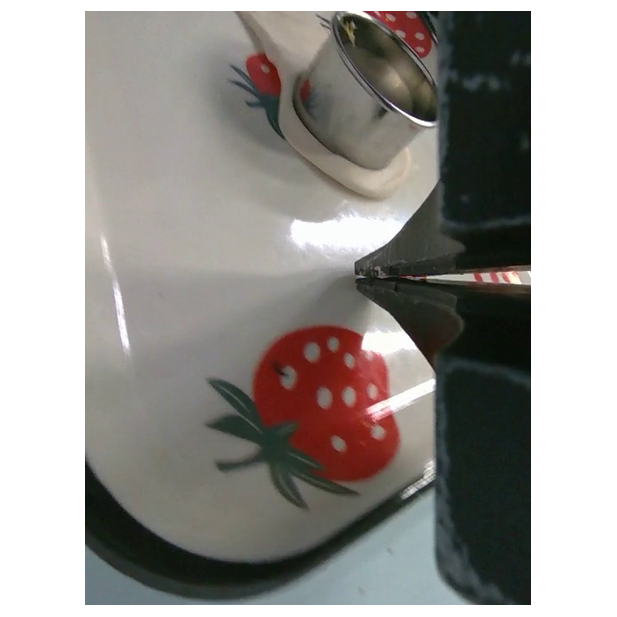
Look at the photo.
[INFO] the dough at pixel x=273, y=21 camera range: 7.2 inches
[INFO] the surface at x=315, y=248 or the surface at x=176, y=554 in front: the surface at x=176, y=554
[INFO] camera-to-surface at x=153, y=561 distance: 3.3 inches
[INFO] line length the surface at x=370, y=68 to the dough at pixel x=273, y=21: 2.3 inches
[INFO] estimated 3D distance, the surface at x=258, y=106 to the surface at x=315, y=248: 2.5 inches
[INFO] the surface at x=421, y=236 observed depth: 3.3 inches
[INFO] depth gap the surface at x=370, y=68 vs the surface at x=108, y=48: 1.4 inches
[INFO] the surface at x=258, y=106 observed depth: 6.2 inches
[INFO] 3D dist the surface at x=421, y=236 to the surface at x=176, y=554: 3.1 inches
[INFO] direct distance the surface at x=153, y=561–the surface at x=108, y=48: 5.6 inches
